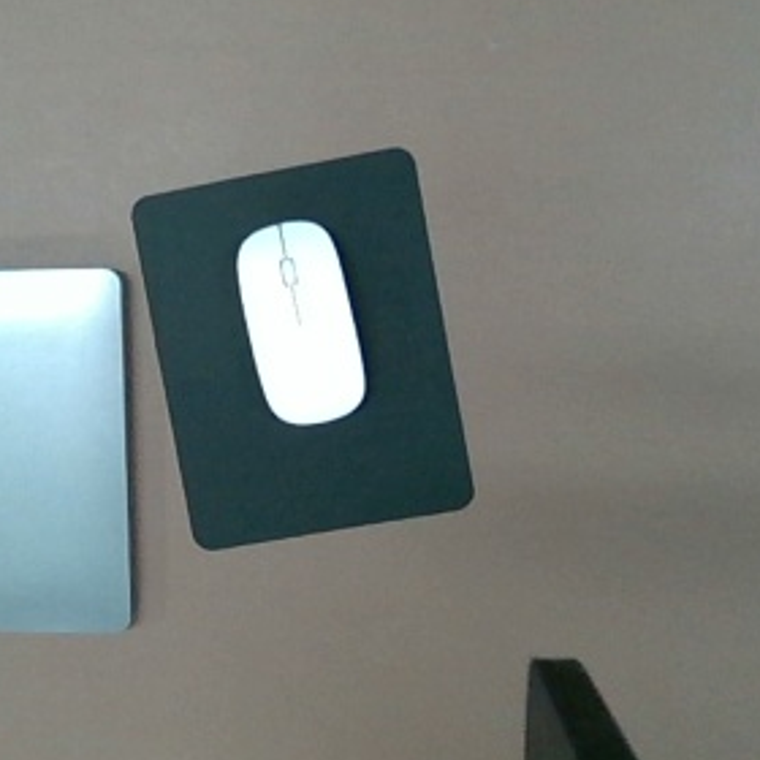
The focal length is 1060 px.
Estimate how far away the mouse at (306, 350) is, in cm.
59.5
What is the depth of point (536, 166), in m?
0.590
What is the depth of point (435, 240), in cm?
59.7
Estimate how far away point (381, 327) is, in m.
0.601
